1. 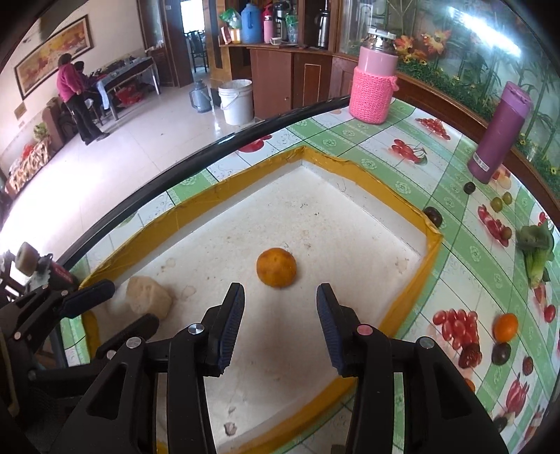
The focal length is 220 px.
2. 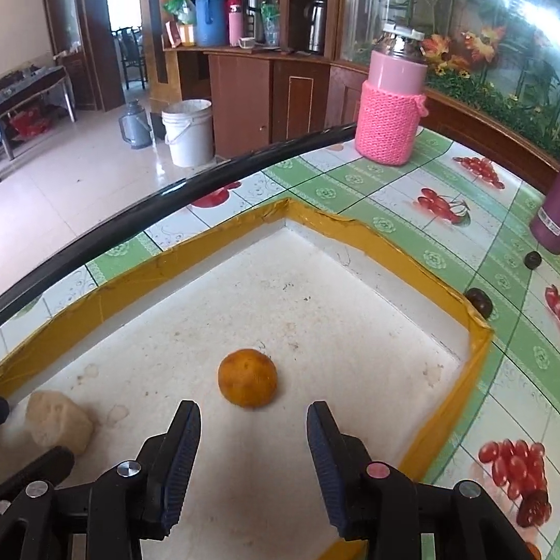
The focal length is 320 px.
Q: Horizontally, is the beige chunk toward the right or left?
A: left
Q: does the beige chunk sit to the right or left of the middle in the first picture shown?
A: left
